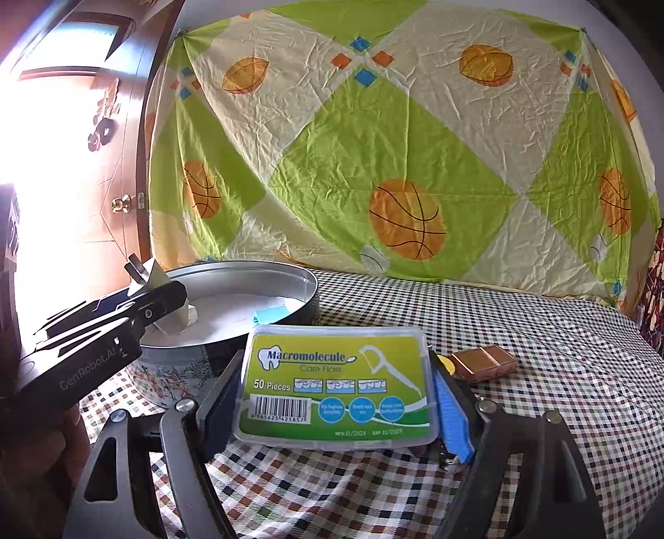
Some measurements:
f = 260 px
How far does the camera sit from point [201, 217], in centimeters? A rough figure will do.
Approx. 58 cm.

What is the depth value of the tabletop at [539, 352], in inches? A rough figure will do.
Approx. 10 in.

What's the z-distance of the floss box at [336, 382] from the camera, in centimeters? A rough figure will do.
Approx. 9 cm.

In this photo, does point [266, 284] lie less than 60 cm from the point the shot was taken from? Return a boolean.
True

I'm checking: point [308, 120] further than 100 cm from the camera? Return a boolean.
False

